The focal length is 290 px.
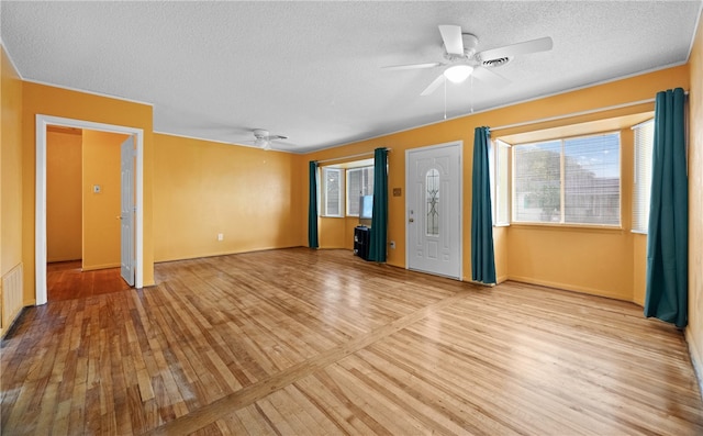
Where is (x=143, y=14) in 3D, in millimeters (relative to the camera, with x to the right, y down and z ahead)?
(-1522, -1486, 2146)

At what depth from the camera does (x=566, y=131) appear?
3820 mm

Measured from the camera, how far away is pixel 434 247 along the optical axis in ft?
16.1

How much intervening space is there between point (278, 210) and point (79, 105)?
4.42m

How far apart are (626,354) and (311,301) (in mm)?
2908

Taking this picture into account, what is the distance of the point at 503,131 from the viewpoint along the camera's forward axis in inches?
161

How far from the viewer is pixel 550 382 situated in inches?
75.4

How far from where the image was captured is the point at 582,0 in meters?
2.00

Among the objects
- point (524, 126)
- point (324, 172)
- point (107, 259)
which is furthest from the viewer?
point (324, 172)

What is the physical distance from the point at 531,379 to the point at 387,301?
1769 mm

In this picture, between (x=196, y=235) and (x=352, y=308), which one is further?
(x=196, y=235)

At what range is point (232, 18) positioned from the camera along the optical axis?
2.18 m

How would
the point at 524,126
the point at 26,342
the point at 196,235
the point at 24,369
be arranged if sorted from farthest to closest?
the point at 196,235 → the point at 524,126 → the point at 26,342 → the point at 24,369

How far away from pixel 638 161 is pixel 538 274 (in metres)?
1.79

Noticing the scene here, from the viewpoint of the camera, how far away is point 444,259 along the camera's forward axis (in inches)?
187

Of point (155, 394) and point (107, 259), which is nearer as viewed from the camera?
point (155, 394)

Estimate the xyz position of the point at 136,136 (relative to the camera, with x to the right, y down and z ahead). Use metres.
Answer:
(-2.88, -1.09, 3.94)

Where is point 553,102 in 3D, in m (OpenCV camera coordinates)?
(2.50, -1.43, 3.64)

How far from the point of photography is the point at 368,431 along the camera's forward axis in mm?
1497

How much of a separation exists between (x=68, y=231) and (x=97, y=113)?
3904 millimetres

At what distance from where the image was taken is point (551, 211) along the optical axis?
421cm

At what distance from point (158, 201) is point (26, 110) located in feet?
8.63
